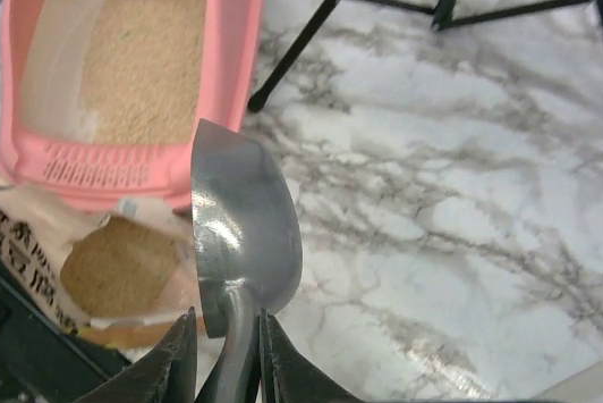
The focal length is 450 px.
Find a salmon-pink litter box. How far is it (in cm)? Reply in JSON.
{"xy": [112, 74], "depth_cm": 57.7}
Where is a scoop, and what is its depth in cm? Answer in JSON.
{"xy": [248, 248], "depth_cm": 15.6}
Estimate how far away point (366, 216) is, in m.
0.484
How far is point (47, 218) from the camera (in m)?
0.290
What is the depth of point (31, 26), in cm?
51.9
